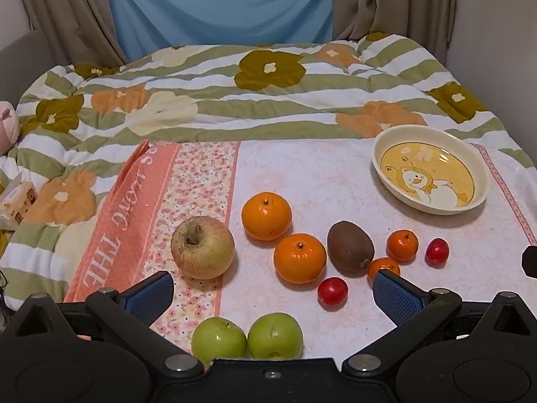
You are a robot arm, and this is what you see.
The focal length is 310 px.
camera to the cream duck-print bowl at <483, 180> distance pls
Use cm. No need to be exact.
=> Close to 40 cm.
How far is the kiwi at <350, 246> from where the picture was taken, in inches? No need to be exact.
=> Around 13 in.
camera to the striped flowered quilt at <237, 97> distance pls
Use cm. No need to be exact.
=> Roughly 99 cm from the viewpoint.
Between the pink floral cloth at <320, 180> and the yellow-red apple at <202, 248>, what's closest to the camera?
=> The yellow-red apple is closer.
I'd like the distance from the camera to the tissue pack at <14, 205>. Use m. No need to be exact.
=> It's roughly 0.62 m from the lens.
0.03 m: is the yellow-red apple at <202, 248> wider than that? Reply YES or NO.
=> YES.
